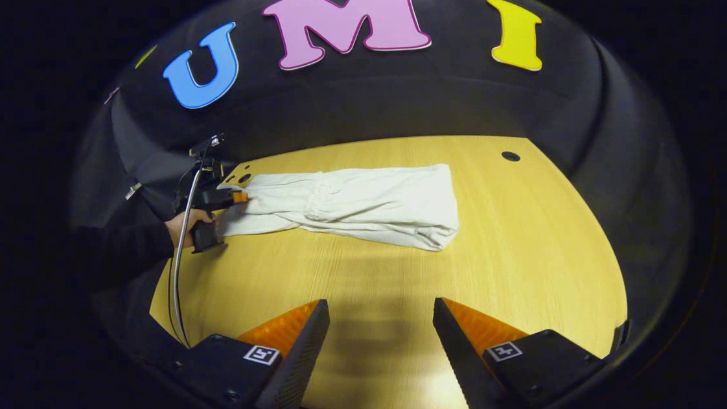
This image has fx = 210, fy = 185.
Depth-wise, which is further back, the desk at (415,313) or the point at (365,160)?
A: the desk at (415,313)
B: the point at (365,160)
B: the point at (365,160)
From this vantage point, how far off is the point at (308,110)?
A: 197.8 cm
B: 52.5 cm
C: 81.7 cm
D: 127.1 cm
B: 52.5 cm
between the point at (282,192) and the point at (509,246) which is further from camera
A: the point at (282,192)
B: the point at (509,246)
A: the point at (282,192)
